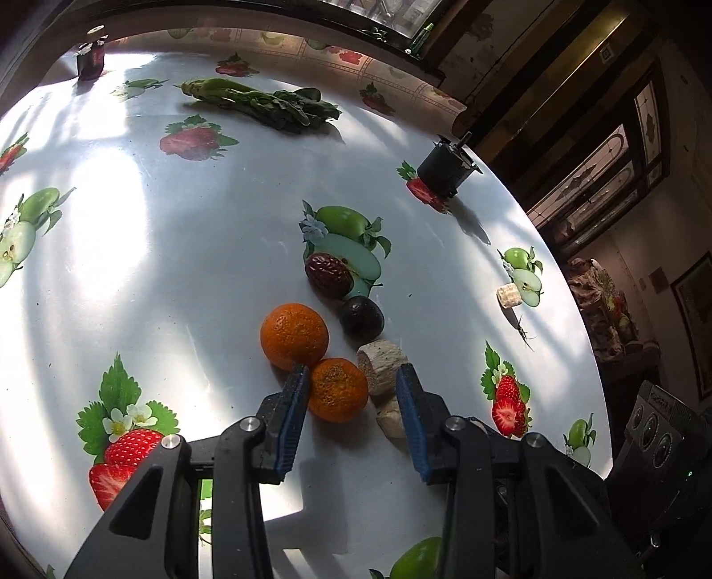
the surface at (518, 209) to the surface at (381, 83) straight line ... 35 centimeters
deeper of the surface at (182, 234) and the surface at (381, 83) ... the surface at (381, 83)
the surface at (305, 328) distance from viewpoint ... 12 centimeters
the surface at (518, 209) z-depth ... 37 centimeters
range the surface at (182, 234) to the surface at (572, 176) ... 283 centimeters
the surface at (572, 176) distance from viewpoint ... 171 centimeters
